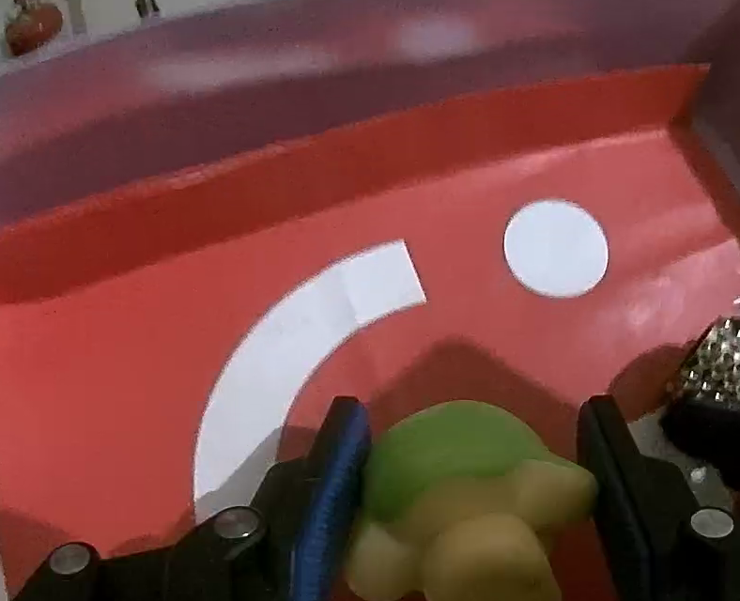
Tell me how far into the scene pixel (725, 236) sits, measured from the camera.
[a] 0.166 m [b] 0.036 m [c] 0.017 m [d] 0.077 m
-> [a] 0.166 m
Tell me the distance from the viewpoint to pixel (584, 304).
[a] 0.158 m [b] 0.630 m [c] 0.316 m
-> [a] 0.158 m
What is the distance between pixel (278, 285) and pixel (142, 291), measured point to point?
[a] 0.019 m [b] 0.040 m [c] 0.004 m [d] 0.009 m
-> [b] 0.040 m
